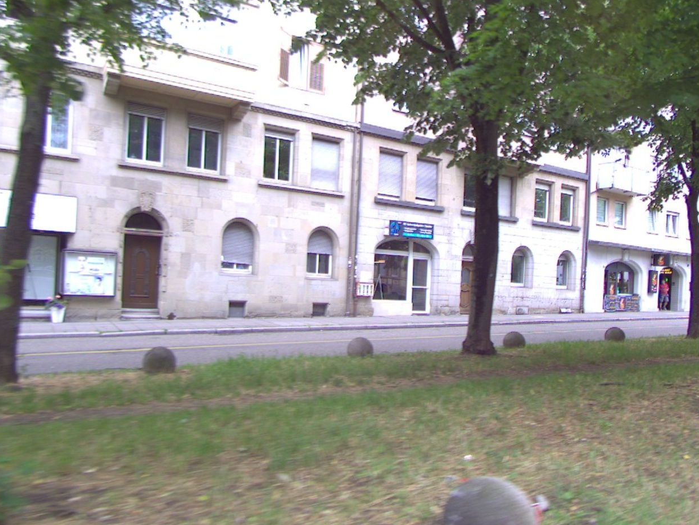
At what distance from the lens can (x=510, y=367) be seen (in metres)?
8.47

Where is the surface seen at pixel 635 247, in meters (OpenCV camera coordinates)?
(15.72, -0.79, 30.42)

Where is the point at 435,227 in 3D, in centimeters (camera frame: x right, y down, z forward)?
(351, -136, 2291)

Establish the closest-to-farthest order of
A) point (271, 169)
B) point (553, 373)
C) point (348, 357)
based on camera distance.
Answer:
point (553, 373), point (348, 357), point (271, 169)

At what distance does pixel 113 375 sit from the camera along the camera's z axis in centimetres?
793

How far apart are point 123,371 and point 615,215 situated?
28.2 meters

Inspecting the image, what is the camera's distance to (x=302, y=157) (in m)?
19.8

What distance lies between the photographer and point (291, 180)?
19.7m

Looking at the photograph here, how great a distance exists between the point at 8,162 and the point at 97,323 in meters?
4.91

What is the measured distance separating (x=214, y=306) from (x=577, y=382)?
13529 millimetres

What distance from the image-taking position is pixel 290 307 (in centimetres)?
1960

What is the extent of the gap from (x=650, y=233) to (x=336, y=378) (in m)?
29.5

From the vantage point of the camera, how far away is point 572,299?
2753 centimetres

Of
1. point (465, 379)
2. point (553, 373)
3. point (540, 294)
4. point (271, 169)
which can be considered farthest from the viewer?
point (540, 294)

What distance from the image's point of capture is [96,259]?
16345 millimetres

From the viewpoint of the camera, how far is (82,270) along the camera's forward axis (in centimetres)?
1624

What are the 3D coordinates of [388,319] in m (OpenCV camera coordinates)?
(1.32, 1.83, 18.70)

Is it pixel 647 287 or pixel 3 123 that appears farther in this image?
pixel 647 287

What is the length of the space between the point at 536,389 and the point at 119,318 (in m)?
13.4

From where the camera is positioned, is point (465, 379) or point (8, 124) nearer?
point (465, 379)

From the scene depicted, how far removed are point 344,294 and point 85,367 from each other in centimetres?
1285

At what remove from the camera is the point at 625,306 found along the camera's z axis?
2884cm

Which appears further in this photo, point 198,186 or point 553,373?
point 198,186
